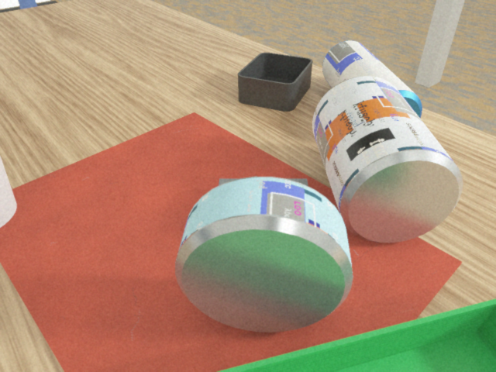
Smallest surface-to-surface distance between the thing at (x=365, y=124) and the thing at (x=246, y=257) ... 3.3 cm
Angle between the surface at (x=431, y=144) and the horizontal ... 23°
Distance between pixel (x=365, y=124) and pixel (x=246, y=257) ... 12.8 cm
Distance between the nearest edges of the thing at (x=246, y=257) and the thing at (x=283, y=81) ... 22.4 cm
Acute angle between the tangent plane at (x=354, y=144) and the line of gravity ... 46°
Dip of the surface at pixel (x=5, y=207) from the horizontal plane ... 84°
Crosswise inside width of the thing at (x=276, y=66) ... 6.0 cm
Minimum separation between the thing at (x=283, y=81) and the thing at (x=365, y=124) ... 8.7 cm
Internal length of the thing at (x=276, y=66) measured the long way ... 7.2 cm
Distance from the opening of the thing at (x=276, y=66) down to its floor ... 2.9 cm
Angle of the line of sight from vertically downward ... 51°
